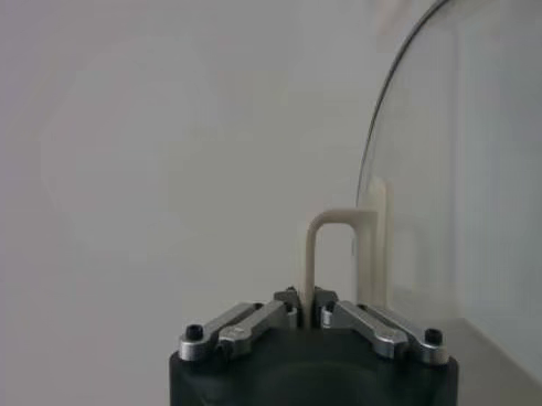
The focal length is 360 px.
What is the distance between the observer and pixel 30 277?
651mm

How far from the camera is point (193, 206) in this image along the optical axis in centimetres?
62.4

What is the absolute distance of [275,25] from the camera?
0.590m

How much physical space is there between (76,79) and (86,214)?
0.744ft

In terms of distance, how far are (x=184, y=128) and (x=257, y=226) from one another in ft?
0.672

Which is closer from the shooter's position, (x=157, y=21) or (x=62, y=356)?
(x=157, y=21)

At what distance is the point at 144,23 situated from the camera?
60.7cm

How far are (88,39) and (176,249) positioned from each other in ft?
1.243

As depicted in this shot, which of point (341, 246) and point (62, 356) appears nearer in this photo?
point (341, 246)

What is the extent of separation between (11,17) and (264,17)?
41.6cm

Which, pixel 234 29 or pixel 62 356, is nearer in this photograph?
pixel 234 29

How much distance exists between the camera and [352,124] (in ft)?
1.927

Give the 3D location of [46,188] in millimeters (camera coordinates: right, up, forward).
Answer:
(-381, 25, 635)

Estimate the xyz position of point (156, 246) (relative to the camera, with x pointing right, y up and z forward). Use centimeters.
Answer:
(-19.7, -7.5, 63.5)

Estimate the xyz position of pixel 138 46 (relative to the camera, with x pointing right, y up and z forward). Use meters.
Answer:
(-0.219, 0.258, 0.611)

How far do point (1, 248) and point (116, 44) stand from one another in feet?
1.325

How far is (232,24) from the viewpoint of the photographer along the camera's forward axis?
598 mm

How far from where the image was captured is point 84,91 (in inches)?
24.56

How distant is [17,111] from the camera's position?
2.076ft

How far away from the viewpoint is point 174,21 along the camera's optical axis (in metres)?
0.603

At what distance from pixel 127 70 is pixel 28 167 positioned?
23.9 centimetres
